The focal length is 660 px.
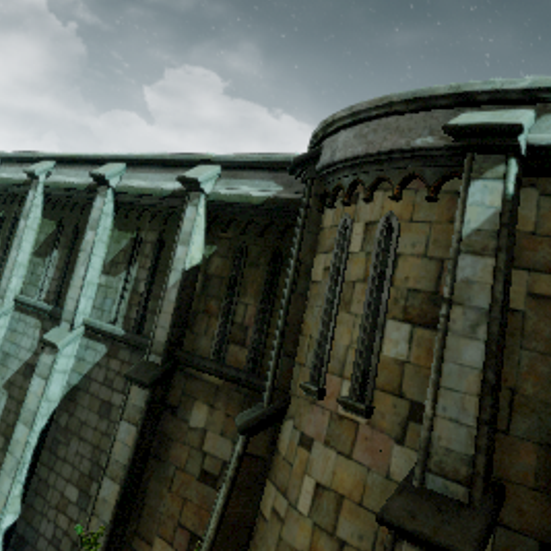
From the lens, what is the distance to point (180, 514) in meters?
14.0

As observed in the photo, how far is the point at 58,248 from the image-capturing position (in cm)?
1901

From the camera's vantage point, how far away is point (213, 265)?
49.7 feet

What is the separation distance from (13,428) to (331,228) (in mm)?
11512

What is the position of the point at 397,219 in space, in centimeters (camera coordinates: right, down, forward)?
(158, -84, 936)

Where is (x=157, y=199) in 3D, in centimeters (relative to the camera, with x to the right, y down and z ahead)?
(-300, -196, 1643)

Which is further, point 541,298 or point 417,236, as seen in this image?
point 417,236

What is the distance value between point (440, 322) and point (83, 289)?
11219 millimetres

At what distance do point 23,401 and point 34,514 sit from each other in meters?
2.54

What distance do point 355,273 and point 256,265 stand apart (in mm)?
4750

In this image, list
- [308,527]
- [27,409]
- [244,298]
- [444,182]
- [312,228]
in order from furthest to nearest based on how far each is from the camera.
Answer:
[27,409] → [244,298] → [312,228] → [308,527] → [444,182]

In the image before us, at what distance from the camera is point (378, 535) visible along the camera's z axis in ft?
28.7

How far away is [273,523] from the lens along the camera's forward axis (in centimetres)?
1041

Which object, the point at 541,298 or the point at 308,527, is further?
the point at 308,527

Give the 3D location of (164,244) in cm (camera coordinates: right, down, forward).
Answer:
(-278, -82, 1621)

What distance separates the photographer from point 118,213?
1759 centimetres

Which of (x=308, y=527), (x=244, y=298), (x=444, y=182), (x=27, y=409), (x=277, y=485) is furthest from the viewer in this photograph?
(x=27, y=409)

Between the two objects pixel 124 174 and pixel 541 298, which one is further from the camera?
pixel 124 174

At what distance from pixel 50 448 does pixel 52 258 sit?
17.2 ft

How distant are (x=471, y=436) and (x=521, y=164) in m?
3.10

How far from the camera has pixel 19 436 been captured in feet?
55.1

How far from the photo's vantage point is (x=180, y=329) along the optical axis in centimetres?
1512

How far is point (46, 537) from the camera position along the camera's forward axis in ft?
52.4
